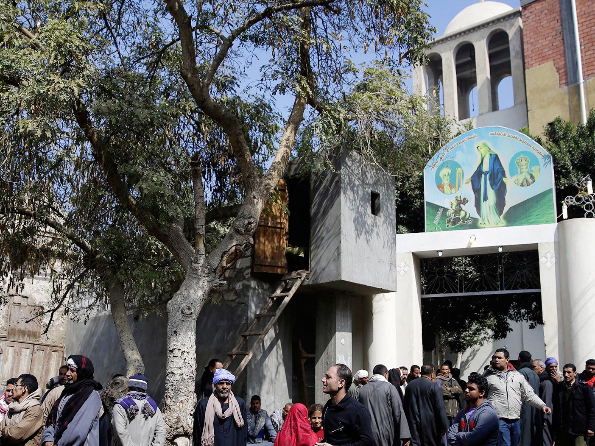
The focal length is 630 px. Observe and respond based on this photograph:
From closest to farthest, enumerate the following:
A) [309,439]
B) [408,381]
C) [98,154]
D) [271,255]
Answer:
1. [309,439]
2. [98,154]
3. [408,381]
4. [271,255]

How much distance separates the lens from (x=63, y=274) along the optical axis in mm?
11916

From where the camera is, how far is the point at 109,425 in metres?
6.23

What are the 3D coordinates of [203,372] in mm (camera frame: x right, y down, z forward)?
(-1860, 2967, 12225)

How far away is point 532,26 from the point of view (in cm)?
2783

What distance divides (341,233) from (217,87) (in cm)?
401

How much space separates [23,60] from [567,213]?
15.3m

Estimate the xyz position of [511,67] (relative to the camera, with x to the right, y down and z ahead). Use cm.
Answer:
(1022, -741, 3098)

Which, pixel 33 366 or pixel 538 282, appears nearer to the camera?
pixel 538 282

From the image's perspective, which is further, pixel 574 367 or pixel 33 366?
pixel 33 366

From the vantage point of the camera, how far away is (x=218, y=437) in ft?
19.5

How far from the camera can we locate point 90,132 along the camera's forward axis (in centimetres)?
937

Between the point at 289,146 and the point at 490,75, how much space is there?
2697 centimetres

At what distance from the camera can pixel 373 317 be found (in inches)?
608

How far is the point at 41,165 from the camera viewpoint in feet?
31.5

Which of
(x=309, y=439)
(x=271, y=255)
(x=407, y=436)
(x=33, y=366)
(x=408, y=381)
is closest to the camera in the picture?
(x=309, y=439)

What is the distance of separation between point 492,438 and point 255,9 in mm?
7676

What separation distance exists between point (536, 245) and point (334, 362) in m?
5.62

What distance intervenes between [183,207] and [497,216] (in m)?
8.45

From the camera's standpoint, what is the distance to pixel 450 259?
1728 centimetres

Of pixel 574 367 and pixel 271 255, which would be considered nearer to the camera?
pixel 574 367

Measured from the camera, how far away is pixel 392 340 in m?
15.5

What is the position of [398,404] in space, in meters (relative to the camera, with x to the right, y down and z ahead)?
(1.30, 2.34, 8.00)
